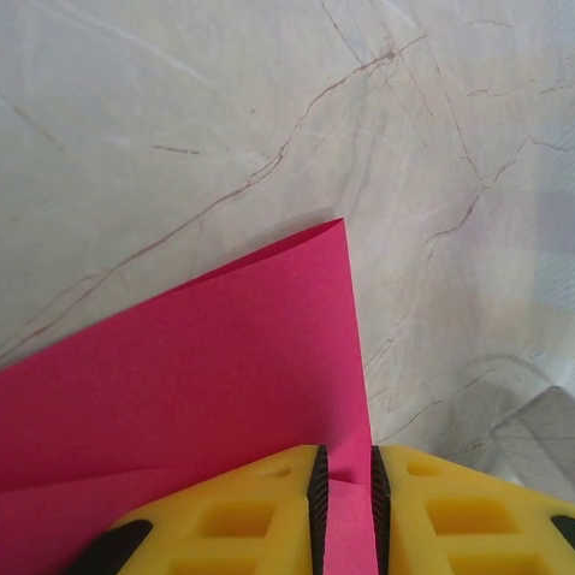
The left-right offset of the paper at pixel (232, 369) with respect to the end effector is 1.9 cm to the left.
